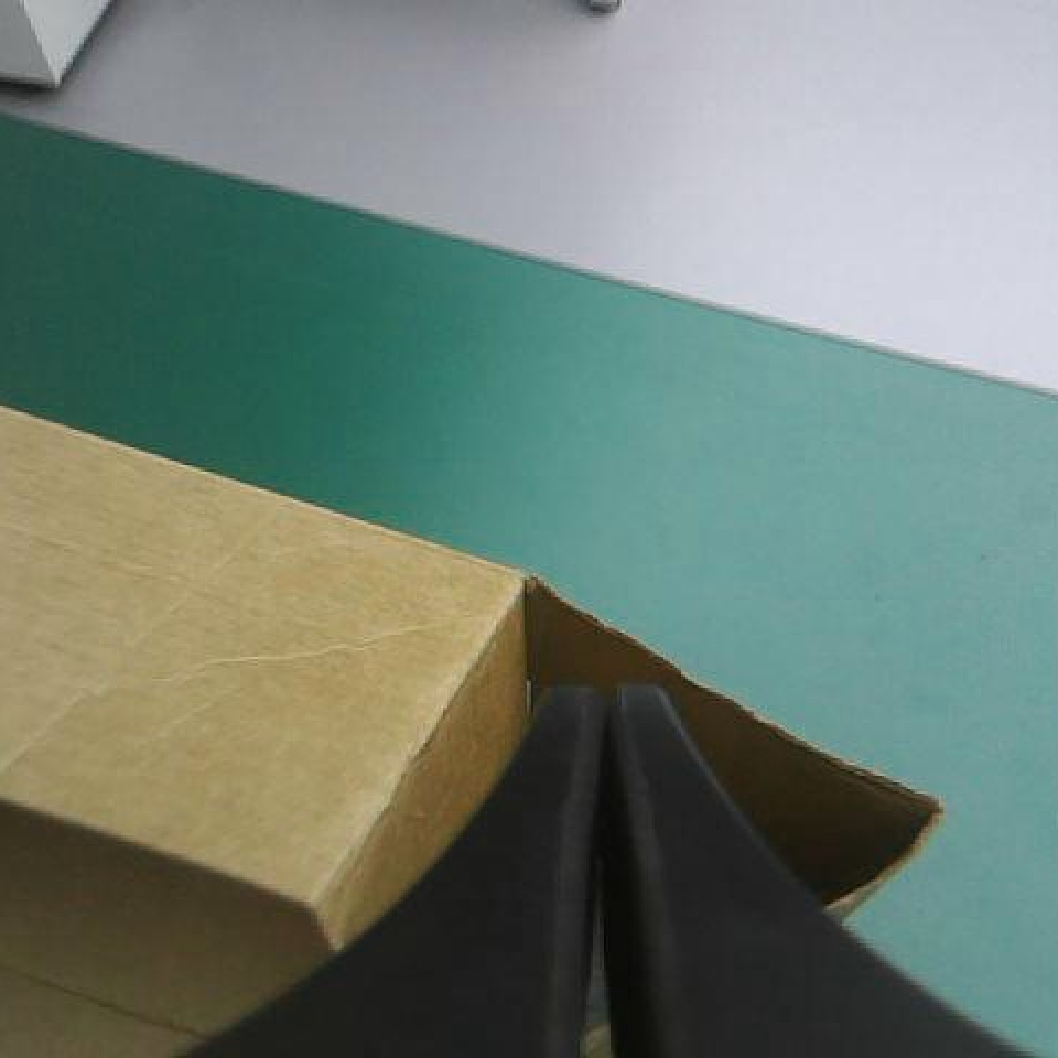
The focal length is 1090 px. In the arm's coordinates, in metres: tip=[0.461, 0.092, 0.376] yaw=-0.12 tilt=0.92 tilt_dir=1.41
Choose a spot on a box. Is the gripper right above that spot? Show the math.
Box: pixel (203, 710)
Where the gripper would land: (536, 1030)
Error right in the image: about -0.068 m
Error up in the image: about 0.031 m
Image right, in the arm's axes = (cos(yaw), sin(yaw)) = (cos(-0.12), sin(-0.12)) = (0.993, -0.120)
Image up, in the arm's axes = (-sin(yaw), cos(yaw)) = (0.120, 0.993)
Move = error right * image right + error up * image up = -0.068 * (0.993, -0.120) + 0.031 * (0.120, 0.993) = (-0.064, 0.039) m
Target = tip + move = (0.461, 0.092) + (-0.064, 0.039) = (0.397, 0.131) m
Length of the move = sqrt((-0.064)^2 + 0.039^2) = 0.075 m
Lined up (within 0.02 m)? 0.075 >= 0.02, so no
